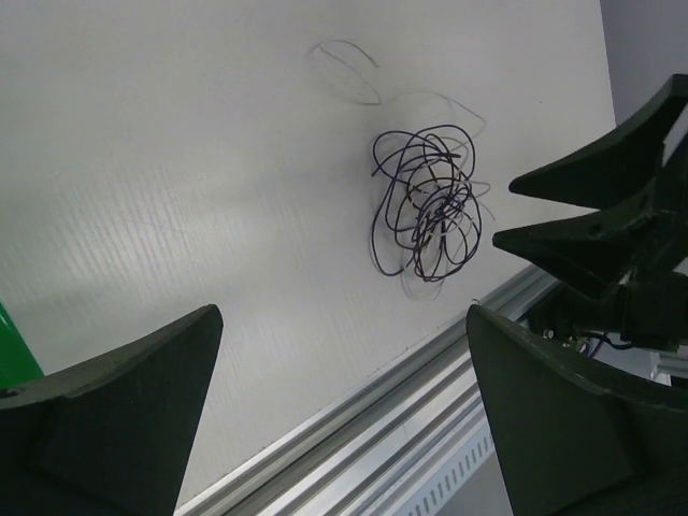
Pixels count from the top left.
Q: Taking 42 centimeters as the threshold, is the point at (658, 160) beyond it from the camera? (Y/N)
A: N.
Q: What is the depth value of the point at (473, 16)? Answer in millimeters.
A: 427
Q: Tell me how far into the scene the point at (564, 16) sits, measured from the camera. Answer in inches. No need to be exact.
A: 21
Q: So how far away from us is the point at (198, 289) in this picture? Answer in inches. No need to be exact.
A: 11
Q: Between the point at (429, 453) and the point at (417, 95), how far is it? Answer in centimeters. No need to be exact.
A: 34
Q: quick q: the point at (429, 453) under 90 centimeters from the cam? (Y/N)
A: Y.
